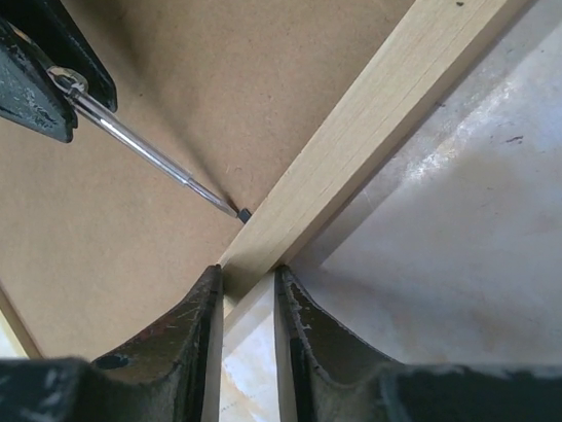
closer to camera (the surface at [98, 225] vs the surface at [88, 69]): The surface at [88, 69].
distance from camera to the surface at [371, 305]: 0.136 metres.
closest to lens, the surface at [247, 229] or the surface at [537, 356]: The surface at [537, 356].
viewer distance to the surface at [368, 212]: 0.129 metres.
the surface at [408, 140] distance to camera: 0.117 metres.
